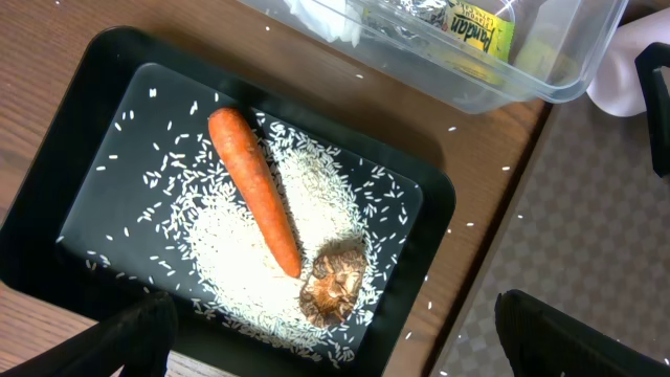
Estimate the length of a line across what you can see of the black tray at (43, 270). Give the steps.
Actual size: about 27.7 cm
Edges: (43, 144), (408, 312)
Size in pixels = sqrt((408 - 43)^2 + (312 - 144)^2) = 402 px
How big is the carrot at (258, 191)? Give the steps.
Actual size: about 13.3 cm
Edges: (218, 110), (300, 273)
Size in pixels = sqrt((300 - 218)^2 + (273 - 110)^2) = 182 px
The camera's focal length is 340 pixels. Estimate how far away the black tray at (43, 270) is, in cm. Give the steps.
Depth = focal length * actual size / size in pixels = 340 * 27.7 / 402 = 23.4 cm
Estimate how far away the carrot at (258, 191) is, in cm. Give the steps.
Depth = focal length * actual size / size in pixels = 340 * 13.3 / 182 = 24.8 cm
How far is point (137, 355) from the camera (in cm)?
7.9
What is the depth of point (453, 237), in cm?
28.5
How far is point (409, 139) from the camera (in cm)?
28.1
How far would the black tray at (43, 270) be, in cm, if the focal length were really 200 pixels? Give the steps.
Depth = focal length * actual size / size in pixels = 200 * 27.7 / 402 = 13.8 cm
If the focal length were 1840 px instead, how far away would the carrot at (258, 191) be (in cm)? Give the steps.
Depth = focal length * actual size / size in pixels = 1840 * 13.3 / 182 = 134.5 cm
